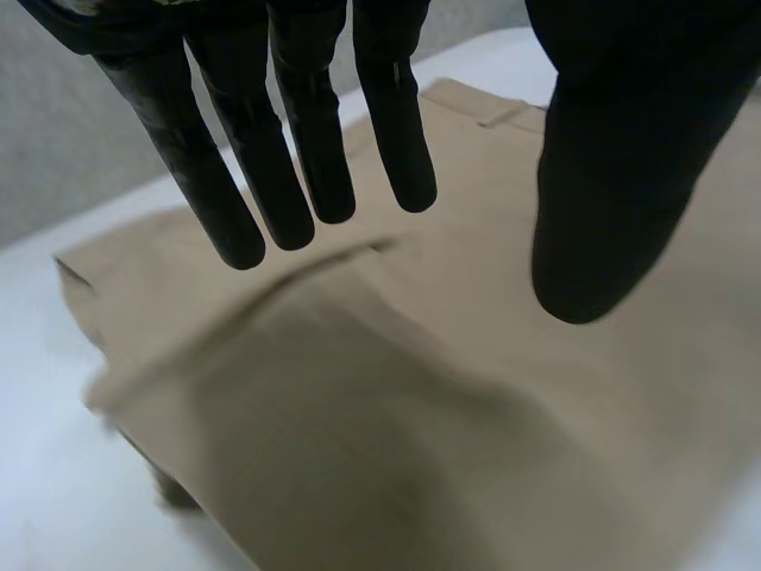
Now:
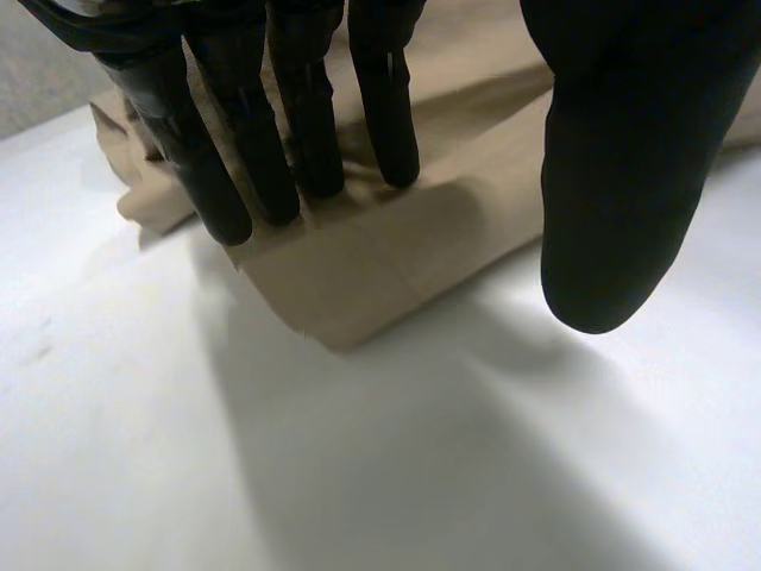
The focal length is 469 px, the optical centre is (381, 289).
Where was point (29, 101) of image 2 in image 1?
out of view
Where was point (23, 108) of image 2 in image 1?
out of view
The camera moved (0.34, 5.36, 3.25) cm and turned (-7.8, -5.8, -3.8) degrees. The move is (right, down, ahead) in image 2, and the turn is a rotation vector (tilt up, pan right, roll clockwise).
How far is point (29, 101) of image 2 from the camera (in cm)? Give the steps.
In image 1: out of view, so can't triangulate
Depth: about 62.0 cm
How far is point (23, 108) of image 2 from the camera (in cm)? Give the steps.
In image 1: out of view, so can't triangulate
Depth: about 62.0 cm
